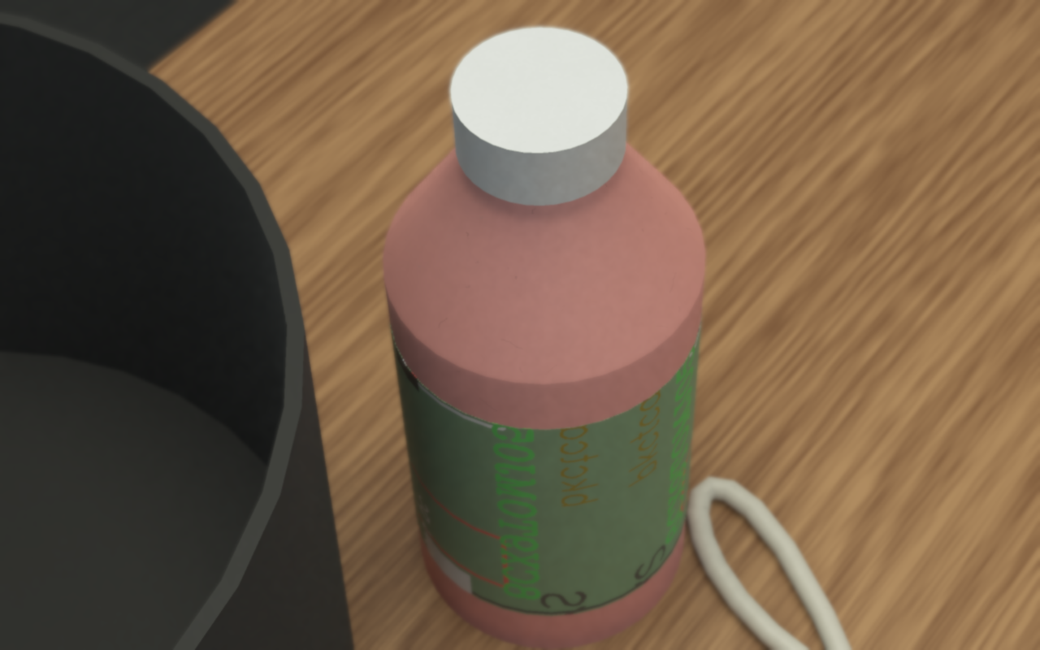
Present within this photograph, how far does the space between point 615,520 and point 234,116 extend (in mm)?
197

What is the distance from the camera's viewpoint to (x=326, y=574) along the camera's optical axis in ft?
1.126

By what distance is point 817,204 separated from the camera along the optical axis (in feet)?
1.579

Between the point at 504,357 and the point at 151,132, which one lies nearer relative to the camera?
the point at 504,357

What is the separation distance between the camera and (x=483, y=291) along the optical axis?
12.68 inches

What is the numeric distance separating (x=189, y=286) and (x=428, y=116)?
0.126 m

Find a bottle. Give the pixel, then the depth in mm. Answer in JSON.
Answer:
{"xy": [546, 348], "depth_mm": 323}

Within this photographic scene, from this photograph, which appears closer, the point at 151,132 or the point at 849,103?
the point at 151,132

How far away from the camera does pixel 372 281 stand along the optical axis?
47.0 cm

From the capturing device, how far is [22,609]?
0.409m

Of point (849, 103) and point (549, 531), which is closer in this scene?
point (549, 531)

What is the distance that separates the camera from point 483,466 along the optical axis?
35.1 cm

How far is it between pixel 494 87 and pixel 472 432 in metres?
0.069

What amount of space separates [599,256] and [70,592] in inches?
6.44

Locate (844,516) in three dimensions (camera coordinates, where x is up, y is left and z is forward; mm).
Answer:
(-44, -75, 422)

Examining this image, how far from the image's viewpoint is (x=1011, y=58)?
0.513m

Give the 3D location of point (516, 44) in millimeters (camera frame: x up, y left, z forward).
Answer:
(49, 1, 317)

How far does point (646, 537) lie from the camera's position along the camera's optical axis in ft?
1.248
